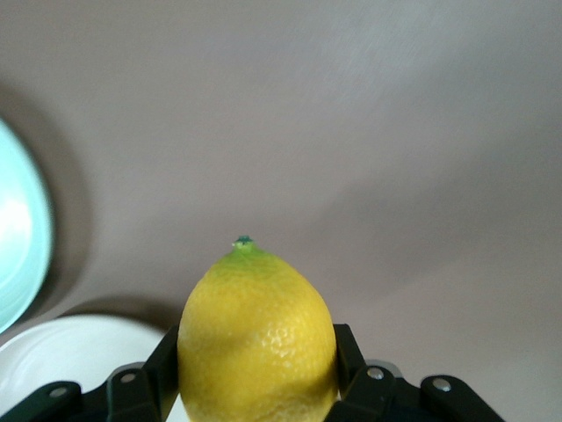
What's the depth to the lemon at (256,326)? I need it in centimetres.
10.9
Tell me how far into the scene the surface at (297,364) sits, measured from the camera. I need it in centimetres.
10.8
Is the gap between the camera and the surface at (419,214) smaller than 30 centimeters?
Yep
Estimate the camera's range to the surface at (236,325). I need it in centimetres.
10.9
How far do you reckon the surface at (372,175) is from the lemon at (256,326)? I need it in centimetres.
13.8
